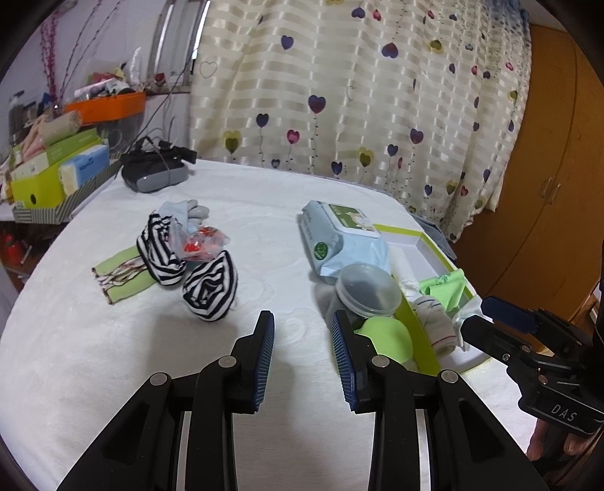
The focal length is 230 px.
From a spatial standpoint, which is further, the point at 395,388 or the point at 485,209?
the point at 485,209

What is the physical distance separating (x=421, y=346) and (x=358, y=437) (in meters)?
0.122

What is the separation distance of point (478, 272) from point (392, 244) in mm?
846

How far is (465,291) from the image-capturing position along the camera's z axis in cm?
31.3

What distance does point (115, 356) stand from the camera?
0.498 ft

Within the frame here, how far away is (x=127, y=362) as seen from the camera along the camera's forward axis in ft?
0.502

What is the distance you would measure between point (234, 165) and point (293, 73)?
360 millimetres

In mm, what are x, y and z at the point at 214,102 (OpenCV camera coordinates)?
(-242, -429, 515)

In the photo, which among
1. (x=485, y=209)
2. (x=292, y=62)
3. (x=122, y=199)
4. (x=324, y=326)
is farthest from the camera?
(x=485, y=209)

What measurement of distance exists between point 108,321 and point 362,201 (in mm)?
559

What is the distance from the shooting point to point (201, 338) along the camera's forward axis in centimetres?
20.0

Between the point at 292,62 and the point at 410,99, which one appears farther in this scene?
the point at 410,99

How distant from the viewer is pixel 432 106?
26.04 inches

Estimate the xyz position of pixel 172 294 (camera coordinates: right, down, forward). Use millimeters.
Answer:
(-143, 41, 228)

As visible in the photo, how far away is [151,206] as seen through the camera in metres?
0.344

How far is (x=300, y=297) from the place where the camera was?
272 millimetres

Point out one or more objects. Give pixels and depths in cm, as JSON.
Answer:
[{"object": "green-rimmed white box", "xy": [419, 242], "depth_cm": 42.8}, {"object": "curtain", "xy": [340, 94], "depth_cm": 58.8}, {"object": "green cloth", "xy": [121, 276], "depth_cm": 19.0}, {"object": "crinkled packet", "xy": [200, 244], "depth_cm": 21.1}]

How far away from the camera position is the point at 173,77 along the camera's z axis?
53.3 centimetres
